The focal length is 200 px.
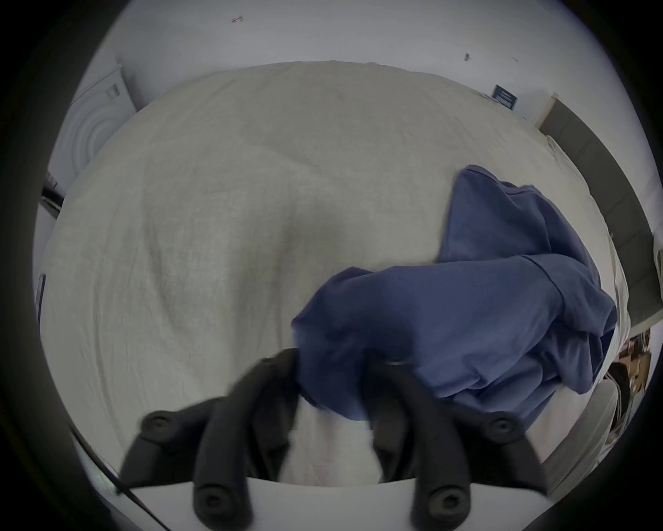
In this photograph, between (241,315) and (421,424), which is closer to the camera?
(421,424)

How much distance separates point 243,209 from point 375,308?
12.8cm

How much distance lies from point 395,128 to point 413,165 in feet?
0.266

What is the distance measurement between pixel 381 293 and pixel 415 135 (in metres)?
0.224

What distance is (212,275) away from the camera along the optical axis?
4.97 inches

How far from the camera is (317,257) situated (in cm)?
13.5

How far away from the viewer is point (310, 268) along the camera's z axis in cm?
13.2

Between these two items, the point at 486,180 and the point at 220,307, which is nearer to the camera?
the point at 220,307

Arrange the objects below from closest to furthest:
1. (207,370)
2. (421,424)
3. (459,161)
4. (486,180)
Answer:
(421,424)
(207,370)
(486,180)
(459,161)

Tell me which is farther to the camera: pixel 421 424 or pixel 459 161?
pixel 459 161

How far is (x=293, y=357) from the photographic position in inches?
3.71

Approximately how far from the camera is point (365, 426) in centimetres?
9.6

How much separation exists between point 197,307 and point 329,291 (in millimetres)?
96

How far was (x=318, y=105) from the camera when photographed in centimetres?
22.6

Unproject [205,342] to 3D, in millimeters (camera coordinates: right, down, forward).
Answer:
(-86, 51, 109)

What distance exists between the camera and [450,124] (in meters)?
0.242

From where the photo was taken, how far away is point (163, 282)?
121 millimetres

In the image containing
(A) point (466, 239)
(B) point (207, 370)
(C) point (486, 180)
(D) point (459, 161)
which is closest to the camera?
(B) point (207, 370)

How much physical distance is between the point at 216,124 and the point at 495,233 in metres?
0.377

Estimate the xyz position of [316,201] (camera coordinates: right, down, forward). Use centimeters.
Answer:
(-1.3, -5.2, 15.3)

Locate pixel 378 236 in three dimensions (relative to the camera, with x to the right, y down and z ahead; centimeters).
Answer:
(3.5, -2.2, 14.3)

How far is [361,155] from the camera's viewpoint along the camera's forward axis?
0.178 m

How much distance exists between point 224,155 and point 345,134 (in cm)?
13.9
